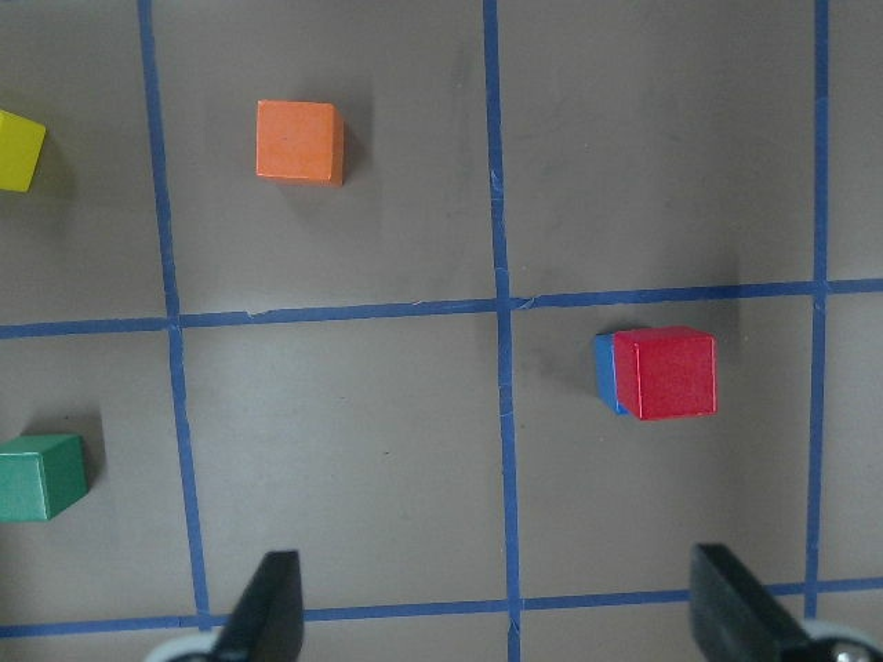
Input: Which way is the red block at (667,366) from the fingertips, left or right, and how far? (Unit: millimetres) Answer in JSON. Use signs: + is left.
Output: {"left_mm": -121}
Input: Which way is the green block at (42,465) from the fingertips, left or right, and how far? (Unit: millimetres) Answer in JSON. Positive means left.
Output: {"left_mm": 292}
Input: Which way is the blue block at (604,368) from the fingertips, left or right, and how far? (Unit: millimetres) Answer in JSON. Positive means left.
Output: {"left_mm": -102}
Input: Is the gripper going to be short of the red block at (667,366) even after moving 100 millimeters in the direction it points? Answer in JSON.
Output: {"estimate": true}
